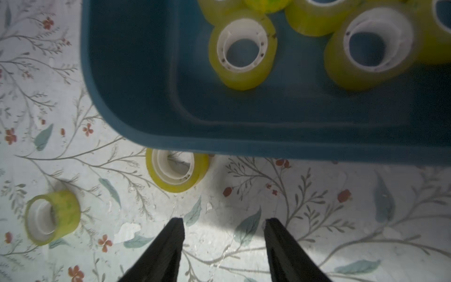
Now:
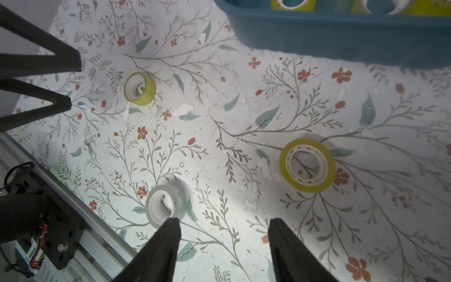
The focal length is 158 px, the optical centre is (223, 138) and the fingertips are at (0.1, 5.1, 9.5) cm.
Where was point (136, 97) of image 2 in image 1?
[49, 232]
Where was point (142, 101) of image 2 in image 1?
[63, 231]
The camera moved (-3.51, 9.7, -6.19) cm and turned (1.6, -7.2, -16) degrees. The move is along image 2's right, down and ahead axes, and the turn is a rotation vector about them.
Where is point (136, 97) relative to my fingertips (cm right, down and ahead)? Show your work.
In image 1: (49, 232)
Lens distortion: small, but non-square pixels can throw off triangulation
Depth ≈ 22.8 cm
Right of the camera ≈ -12.6 cm
Down from the camera ≈ -5.5 cm
Offset = (right, down, depth) - fingertips = (-12.6, -5.5, 22.8) - (0.1, 5.1, 9.5) = (-12.7, -10.6, 13.3) cm
Is that point where the fingertips would close? no
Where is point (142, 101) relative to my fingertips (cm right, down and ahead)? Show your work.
In image 1: (63, 231)
Lens distortion: small, but non-square pixels can throw off triangulation
Depth ≈ 23.1 cm
Right of the camera ≈ -11.8 cm
Down from the camera ≈ -5.0 cm
Offset = (right, down, depth) - fingertips = (-11.8, -5.0, 23.1) - (0.1, 5.1, 9.5) = (-11.9, -10.1, 13.6) cm
Is that point where the fingertips would close? no
